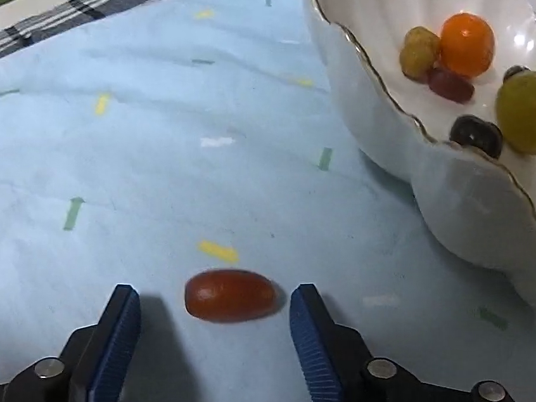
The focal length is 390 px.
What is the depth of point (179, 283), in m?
0.132
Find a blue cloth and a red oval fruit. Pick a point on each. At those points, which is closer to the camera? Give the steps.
Blue cloth: at (83, 144), depth: about 17.2 cm
Red oval fruit: at (232, 303), depth: about 12.0 cm
Compare the depths: 12.0 < 17.2
Answer: red oval fruit
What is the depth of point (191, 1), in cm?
26.9
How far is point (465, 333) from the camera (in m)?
0.117
